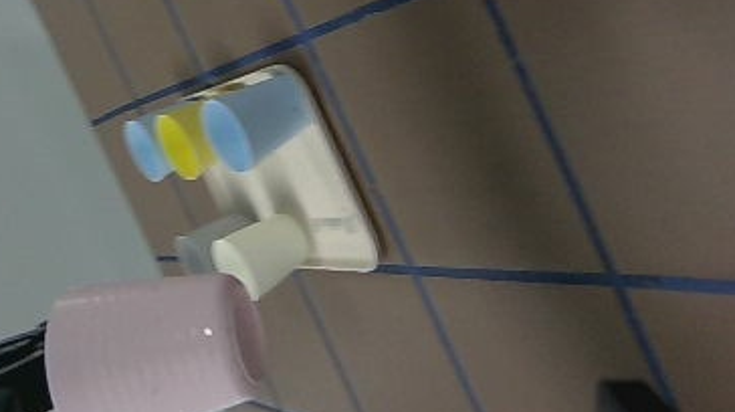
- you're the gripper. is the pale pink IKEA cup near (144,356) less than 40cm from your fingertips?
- Yes
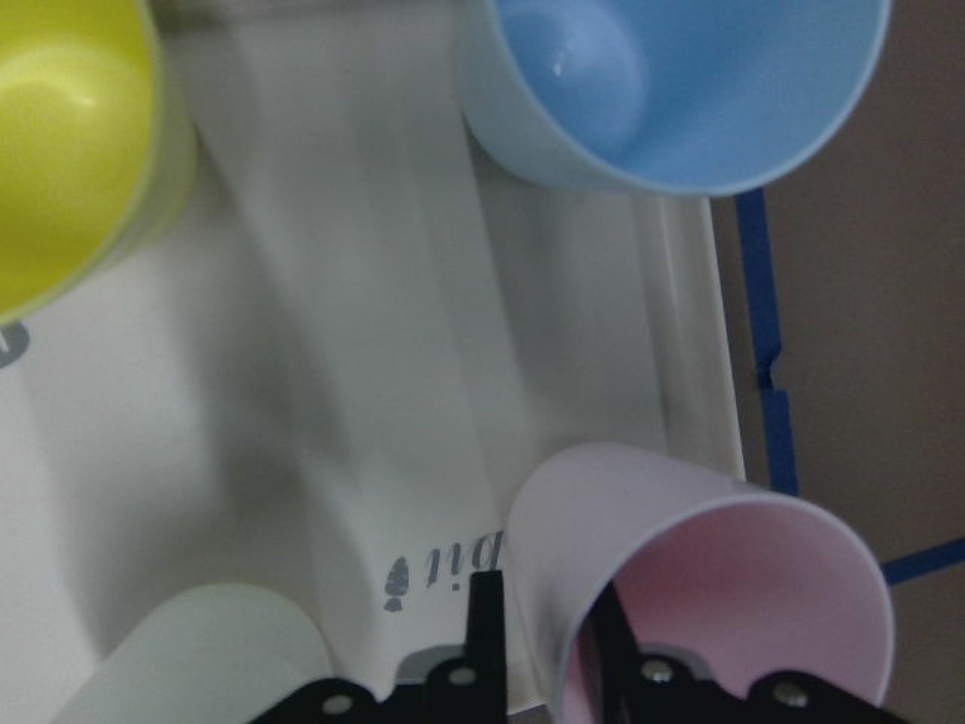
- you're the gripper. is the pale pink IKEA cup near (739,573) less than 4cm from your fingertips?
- No
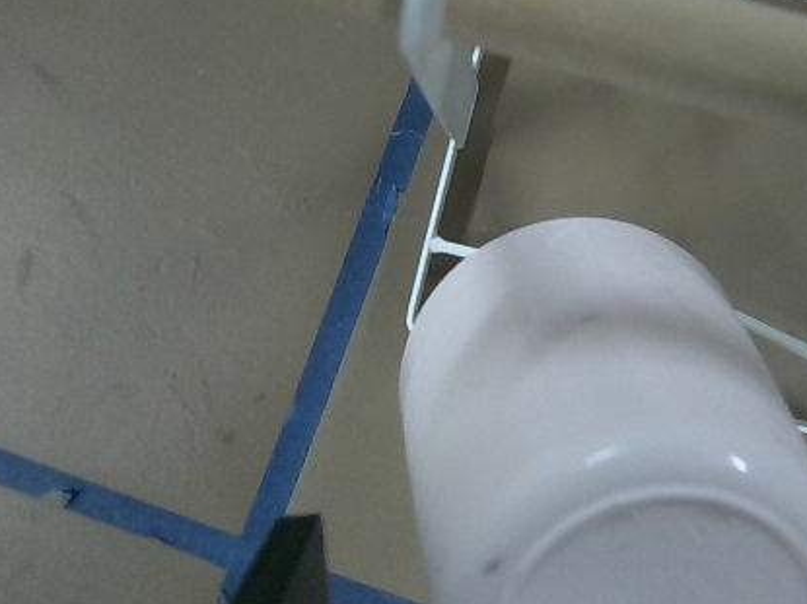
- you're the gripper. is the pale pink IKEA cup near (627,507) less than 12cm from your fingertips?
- Yes
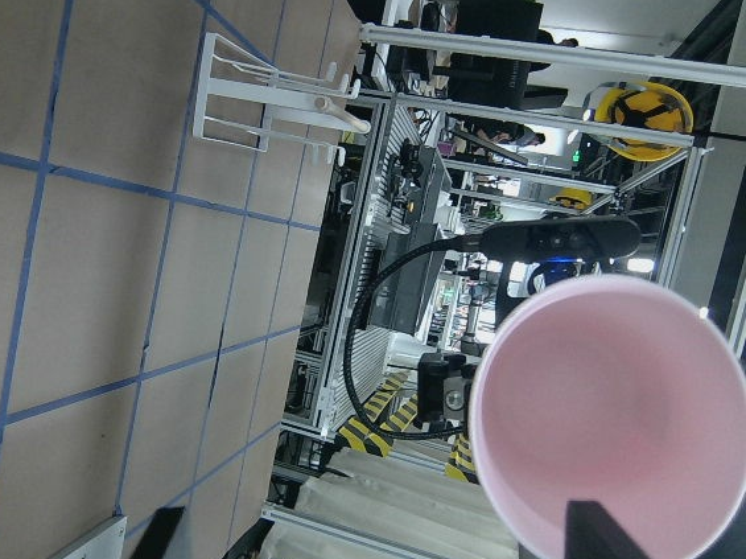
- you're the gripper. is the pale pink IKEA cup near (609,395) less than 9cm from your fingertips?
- No
